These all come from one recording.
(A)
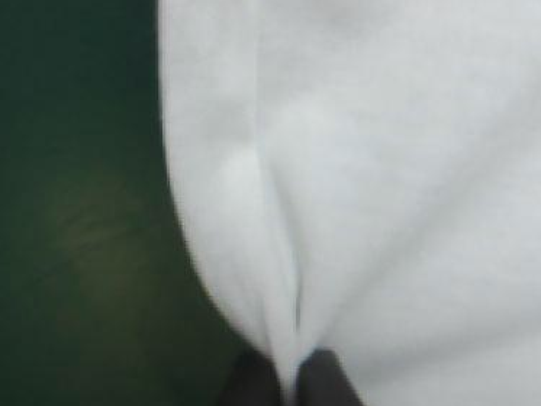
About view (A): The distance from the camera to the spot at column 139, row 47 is one hundred thirty-seven millimetres.
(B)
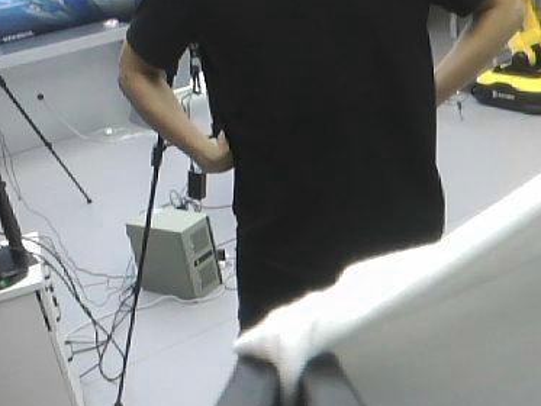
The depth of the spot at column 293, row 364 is one hundred nine millimetres.
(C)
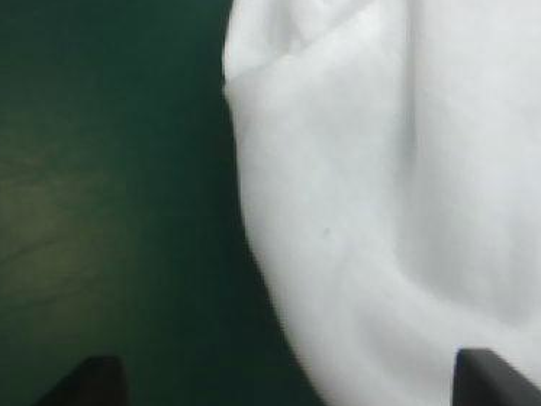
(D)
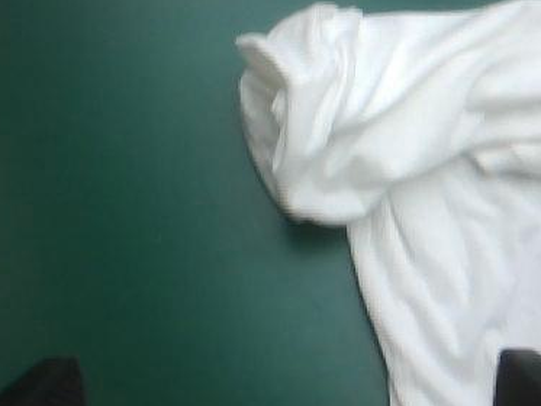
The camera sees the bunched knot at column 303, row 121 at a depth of three hundred sixty-four millimetres.
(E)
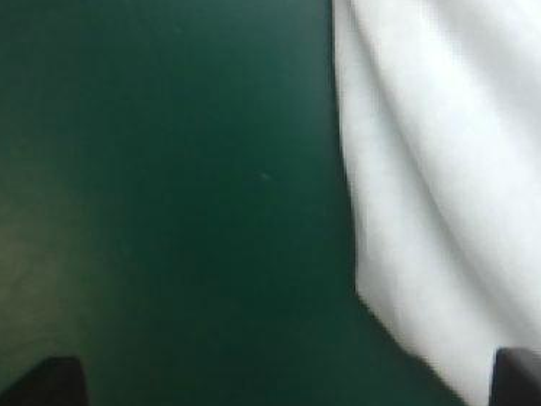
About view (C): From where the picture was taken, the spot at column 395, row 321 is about one hundred fifty-nine millimetres away.
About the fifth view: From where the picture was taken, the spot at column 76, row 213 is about one hundred fifty-two millimetres away.
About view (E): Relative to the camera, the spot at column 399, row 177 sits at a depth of one hundred fifty-one millimetres.
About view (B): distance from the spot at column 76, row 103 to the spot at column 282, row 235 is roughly four thousand one hundred twenty-nine millimetres
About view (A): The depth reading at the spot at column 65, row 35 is one hundred thirty-eight millimetres.
